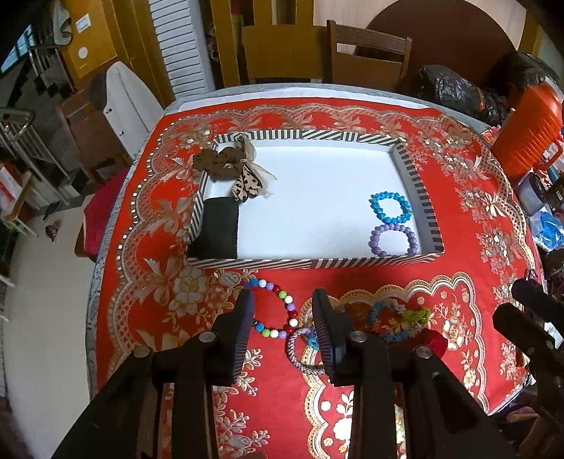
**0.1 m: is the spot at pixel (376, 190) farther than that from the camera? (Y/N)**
Y

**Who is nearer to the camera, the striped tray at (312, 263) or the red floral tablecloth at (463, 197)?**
The striped tray, I think.

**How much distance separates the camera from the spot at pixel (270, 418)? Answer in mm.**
About 181 mm.

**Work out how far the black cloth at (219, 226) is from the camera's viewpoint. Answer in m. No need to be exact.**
0.26 m.

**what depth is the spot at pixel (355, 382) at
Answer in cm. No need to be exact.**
About 6 cm from the camera.

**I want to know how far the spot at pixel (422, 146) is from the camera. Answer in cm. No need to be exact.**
It's about 39 cm away.

